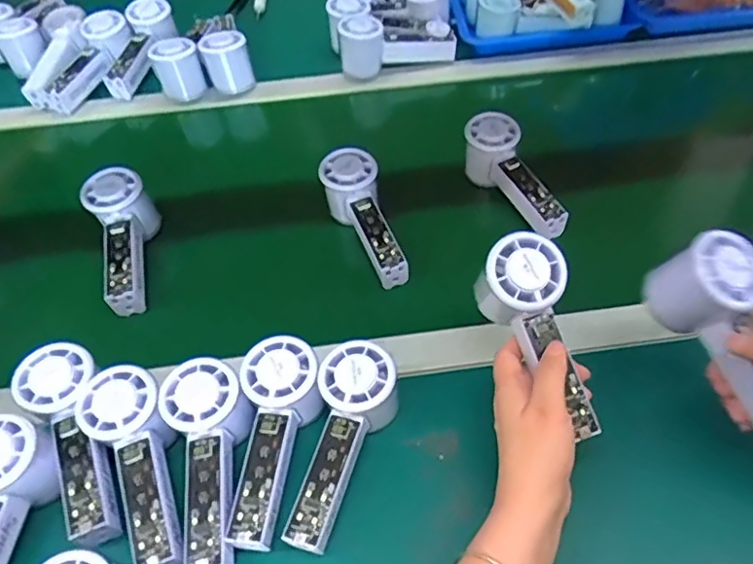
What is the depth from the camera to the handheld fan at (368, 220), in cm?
57.5
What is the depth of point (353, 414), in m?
0.40
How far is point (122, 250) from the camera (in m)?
0.54
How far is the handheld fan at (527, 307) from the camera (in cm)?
43.0
